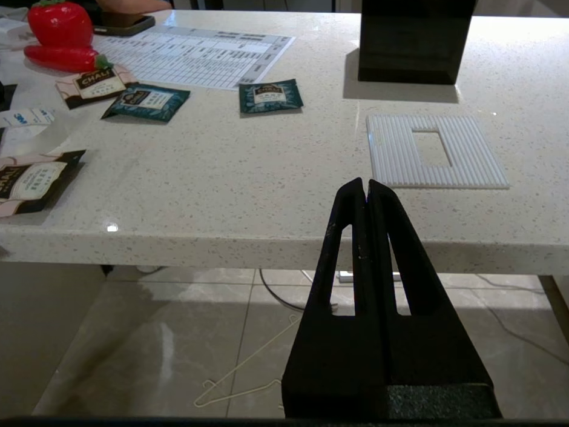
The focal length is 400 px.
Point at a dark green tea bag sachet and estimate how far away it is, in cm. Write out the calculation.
Pixel: (265, 97)
Opposite edges: (240, 99), (299, 93)
Size in pixels = √((299 - 240)² + (99 - 93)²) = 59 px
True size ≈ 7.3 cm
Distance from the camera = focal length × true size / size in pixels = 400 × 7.3 / 59 = 49.5 cm
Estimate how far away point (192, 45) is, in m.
0.629
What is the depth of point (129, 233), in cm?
32.3
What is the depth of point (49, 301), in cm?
109.1
